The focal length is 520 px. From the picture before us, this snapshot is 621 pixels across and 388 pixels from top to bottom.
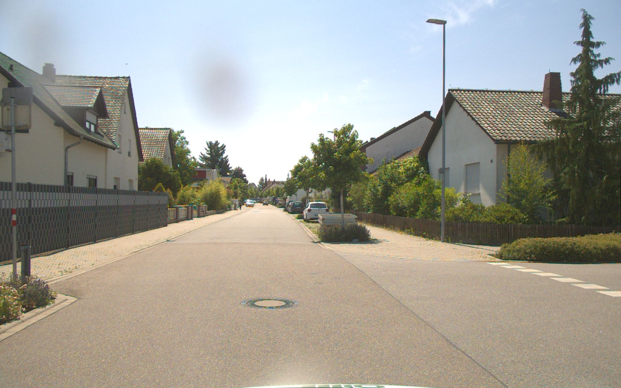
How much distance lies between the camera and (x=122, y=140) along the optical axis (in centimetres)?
3408

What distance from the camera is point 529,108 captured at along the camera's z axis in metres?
24.9

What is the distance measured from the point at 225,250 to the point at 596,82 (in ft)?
48.3

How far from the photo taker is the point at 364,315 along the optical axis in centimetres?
717

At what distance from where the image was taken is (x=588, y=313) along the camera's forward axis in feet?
24.9

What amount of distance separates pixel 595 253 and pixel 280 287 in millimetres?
9797

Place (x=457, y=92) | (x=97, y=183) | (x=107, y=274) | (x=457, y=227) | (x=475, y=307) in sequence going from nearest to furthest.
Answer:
(x=475, y=307) < (x=107, y=274) < (x=457, y=227) < (x=457, y=92) < (x=97, y=183)

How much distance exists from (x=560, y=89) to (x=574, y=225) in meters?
9.07

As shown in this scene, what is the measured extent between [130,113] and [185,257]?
80.9 ft

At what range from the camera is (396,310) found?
7631 millimetres

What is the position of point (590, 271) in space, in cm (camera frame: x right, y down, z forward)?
(651, 181, 1236)

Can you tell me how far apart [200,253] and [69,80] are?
2407 cm

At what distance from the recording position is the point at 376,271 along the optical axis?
38.2 ft

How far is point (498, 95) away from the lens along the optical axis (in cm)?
2638

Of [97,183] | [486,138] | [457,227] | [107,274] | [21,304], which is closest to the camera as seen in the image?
[21,304]

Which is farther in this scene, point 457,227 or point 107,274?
point 457,227

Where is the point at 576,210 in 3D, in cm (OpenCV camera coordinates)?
(953, 69, 1909)

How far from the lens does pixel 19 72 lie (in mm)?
27164

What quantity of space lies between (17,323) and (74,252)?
1001cm

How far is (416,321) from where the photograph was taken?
6.95m

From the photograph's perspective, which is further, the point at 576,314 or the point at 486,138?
the point at 486,138

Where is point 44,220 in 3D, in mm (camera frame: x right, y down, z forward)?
(-7518, 793, 14498)

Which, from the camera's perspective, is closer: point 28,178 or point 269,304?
point 269,304
